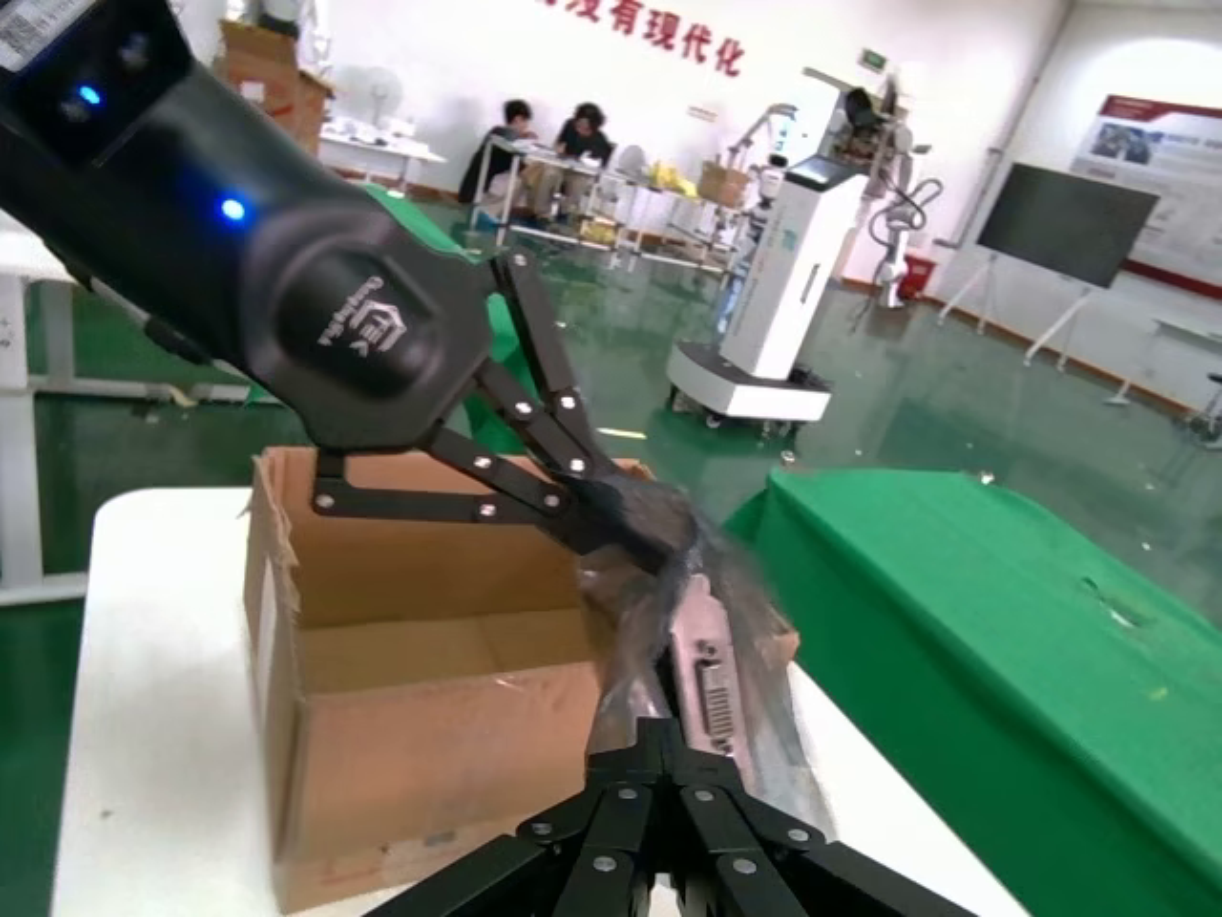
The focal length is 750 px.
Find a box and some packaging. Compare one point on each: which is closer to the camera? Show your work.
Box: at (426, 654), depth ≈ 61.0 cm
Packaging: at (722, 186), depth ≈ 555.5 cm
Comparison: 61.0 < 555.5
Closer: box
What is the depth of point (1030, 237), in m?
6.637
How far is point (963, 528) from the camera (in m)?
1.243
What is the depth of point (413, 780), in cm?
39.2
